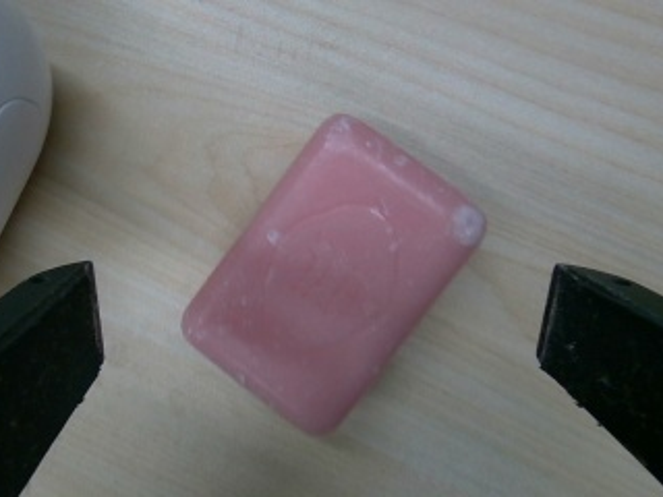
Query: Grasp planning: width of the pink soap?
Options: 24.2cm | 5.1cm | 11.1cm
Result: 5.1cm
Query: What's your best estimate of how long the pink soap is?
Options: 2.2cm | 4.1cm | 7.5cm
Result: 7.5cm
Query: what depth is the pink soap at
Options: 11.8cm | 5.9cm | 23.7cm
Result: 11.8cm
